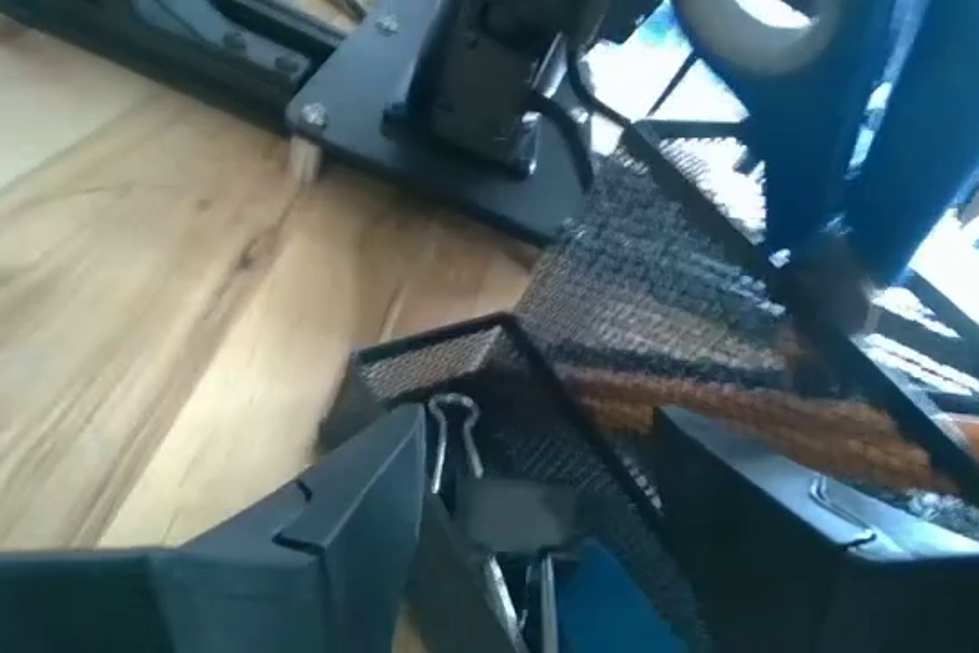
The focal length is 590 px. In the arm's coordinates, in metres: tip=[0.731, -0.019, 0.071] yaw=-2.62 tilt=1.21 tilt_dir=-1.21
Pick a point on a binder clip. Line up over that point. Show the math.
Binder clip: pixel (477, 488)
Where the gripper would land: (468, 519)
Error right in the picture ≈ 0.001 m
Error up in the picture ≈ 0.008 m
Picture right, in the arm's axes = (cos(yaw), sin(yaw)) = (cos(-2.62), sin(-2.62)) = (-0.867, -0.498)
Picture up, in the arm's axes = (-sin(yaw), cos(yaw)) = (0.498, -0.867)
Move = error right × picture right + error up × picture up = 0.001 × (-0.867, -0.498) + 0.008 × (0.498, -0.867) = (0.003, -0.007) m
New position = tip + move = (0.731, -0.019) + (0.003, -0.007) = (0.734, -0.026) m
Distance to move = √(0.003² + (-0.007)²) = 0.008 m
Lined up already (within 0.02 m)? 0.008 < 0.02, so yes
